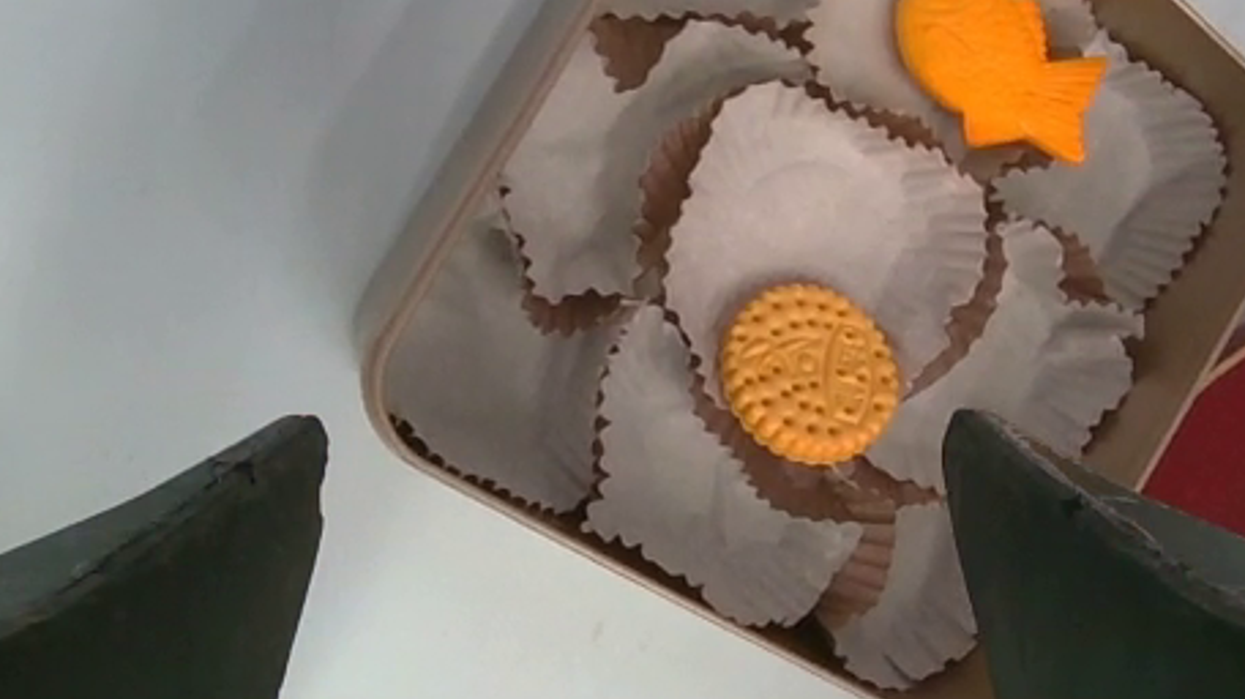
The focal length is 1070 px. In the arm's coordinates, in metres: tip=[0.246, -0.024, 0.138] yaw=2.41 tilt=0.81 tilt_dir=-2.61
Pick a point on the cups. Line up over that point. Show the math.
Cups: at (817, 197)
Going straight down, the gripper lands at: (499, 333)
Offset right in the image ≈ 0.089 m
Offset up in the image ≈ 0.031 m
Image right, in the arm's axes = (cos(yaw), sin(yaw)) = (cos(2.41), sin(2.41)) = (-0.744, 0.668)
Image up, in the arm's axes = (-sin(yaw), cos(yaw)) = (-0.668, -0.744)
Move = offset right × image right + offset up × image up = 0.089 × (-0.744, 0.668) + 0.031 × (-0.668, -0.744) = (-0.087, 0.036) m
Target = tip + move = (0.246, -0.024) + (-0.087, 0.036) = (0.159, 0.012) m
Distance to move = √((-0.087)² + 0.036²) = 0.094 m
Lined up before moving (within 0.02 m)? 0.094 ≥ 0.02, so no
